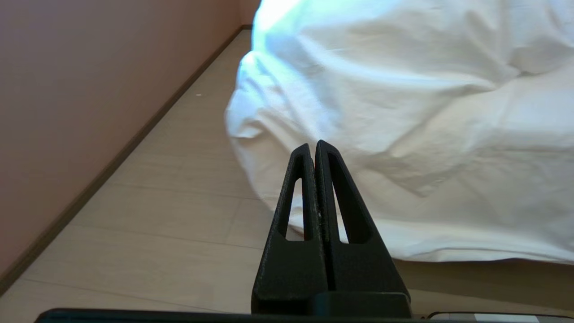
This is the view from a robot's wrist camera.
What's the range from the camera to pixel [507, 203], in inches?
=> about 18.4 in
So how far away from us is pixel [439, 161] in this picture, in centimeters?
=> about 42.9 cm
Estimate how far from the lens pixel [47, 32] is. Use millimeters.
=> about 882 mm
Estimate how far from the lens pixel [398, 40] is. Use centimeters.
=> about 39.0 cm
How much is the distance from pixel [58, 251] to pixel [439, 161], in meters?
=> about 1.097 m
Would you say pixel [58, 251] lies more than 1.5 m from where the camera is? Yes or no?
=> no
